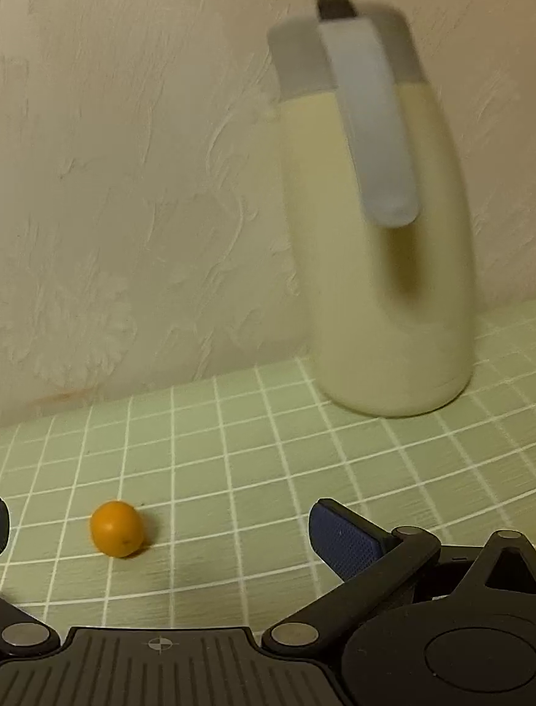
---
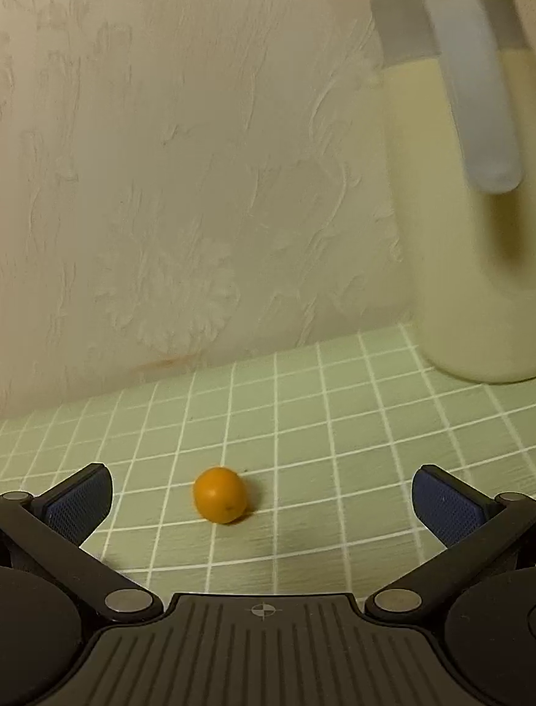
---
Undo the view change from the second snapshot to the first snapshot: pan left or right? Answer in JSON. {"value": "left"}
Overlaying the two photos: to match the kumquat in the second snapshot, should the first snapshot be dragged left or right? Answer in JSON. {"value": "right"}
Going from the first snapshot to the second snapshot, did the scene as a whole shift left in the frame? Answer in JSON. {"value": "no"}
